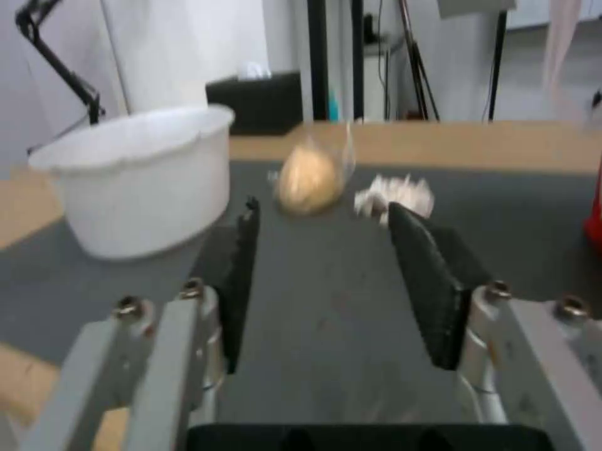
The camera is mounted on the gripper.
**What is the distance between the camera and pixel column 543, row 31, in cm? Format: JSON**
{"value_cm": 221.5}

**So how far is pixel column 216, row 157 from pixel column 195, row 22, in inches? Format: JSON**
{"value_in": 24.4}

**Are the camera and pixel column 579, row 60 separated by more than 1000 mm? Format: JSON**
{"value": true}

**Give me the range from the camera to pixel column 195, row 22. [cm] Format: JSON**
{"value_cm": 84.1}

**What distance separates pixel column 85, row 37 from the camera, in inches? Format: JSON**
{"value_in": 37.3}

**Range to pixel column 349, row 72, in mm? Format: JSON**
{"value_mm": 1447}

